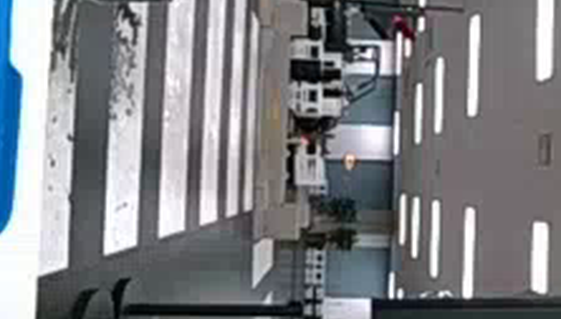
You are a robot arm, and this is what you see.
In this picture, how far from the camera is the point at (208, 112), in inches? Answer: About 168.7 in.
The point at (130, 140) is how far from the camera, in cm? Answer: About 279.7 cm.
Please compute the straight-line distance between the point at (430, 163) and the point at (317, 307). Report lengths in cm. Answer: About 390.1 cm.
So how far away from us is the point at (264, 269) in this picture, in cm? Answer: About 709.3 cm.
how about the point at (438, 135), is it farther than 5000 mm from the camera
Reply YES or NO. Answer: YES.
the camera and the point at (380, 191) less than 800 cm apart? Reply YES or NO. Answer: NO.
